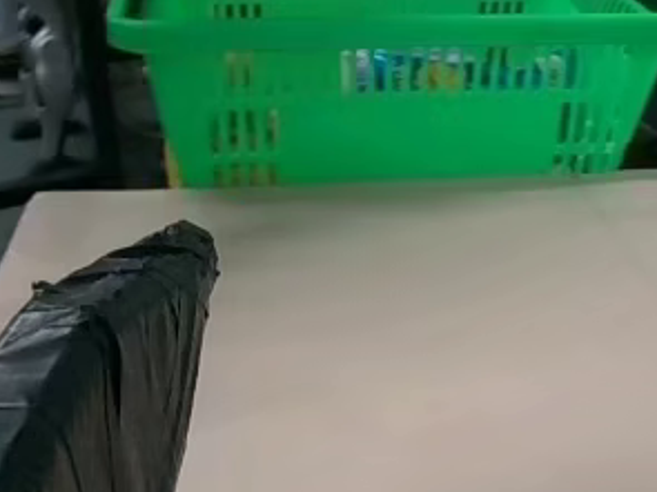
* **depth difference (the surface at (259, 163) farther than the surface at (123, 341)):** 54.6 cm
* **the surface at (61, 424) distance from viewpoint:** 6.7 cm
* **closer to camera (the surface at (177, 412) vs the surface at (50, 381)):** The surface at (50, 381)
* **the surface at (185, 208) depth from viewpoint:** 60.1 cm
* **depth reading for the surface at (295, 99):** 59.4 cm
* **3D distance between the surface at (123, 341) and the surface at (177, 412):** 1.9 cm
* **the surface at (259, 163) / the surface at (50, 381) distance:** 55.9 cm
